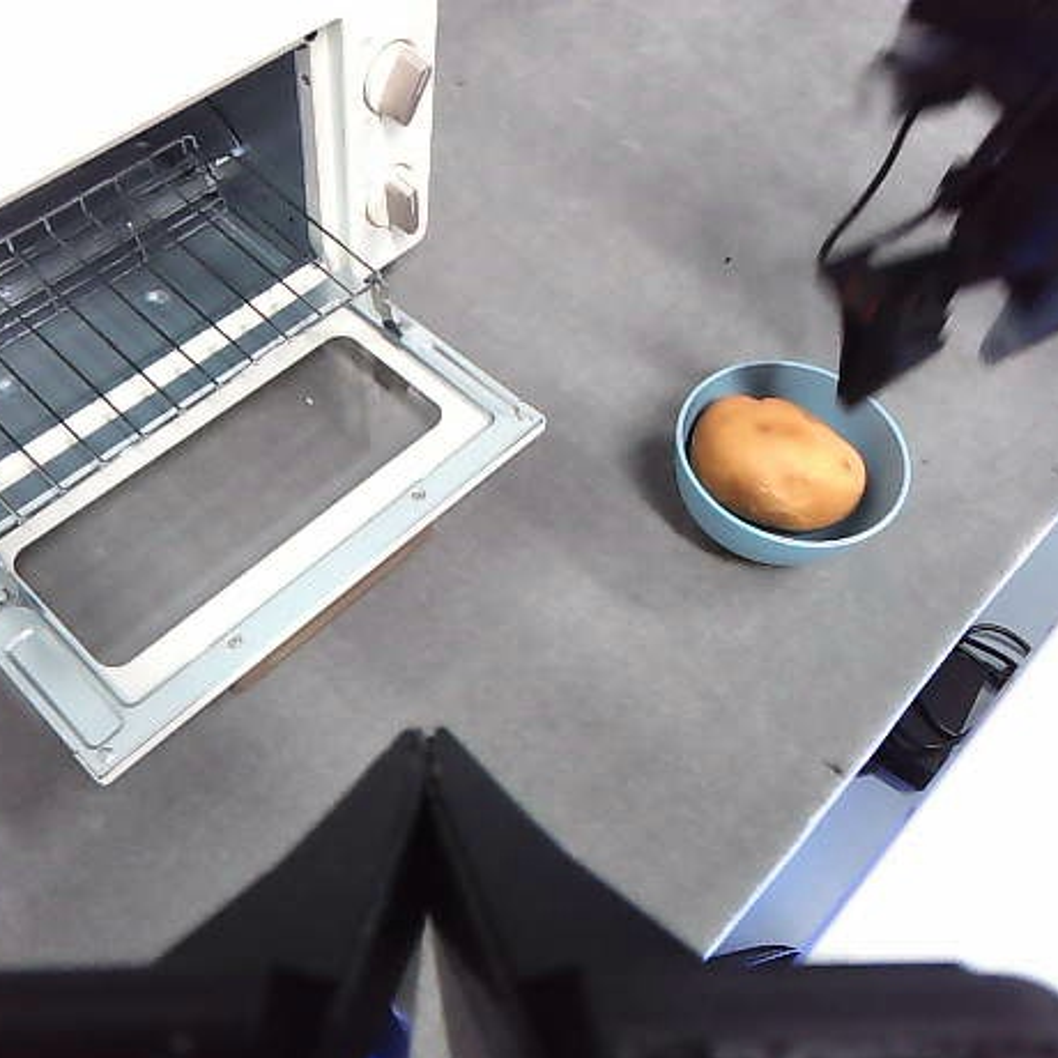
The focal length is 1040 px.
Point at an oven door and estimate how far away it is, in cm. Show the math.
Pixel: (463, 449)
Edge pixels: (3, 672), (433, 334)
Apparent span = √((433 − 3)² + (672 − 334)²) = 547 px
Physical span ≈ 29.2 cm
Distance from the camera = focal length × physical span / apparent span = 1040 × 29.2 / 547 = 55.5 cm
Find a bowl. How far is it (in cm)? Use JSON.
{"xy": [884, 472], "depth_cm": 55.2}
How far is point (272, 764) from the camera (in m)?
0.509
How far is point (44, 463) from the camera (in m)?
0.546
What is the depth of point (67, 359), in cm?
59.6
